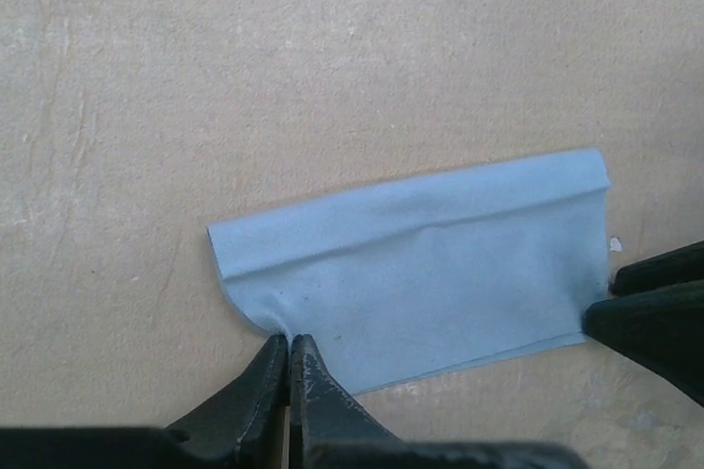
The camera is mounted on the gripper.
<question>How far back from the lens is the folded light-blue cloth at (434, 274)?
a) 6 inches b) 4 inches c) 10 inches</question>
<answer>a) 6 inches</answer>
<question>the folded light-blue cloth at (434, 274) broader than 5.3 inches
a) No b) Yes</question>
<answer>a) No</answer>
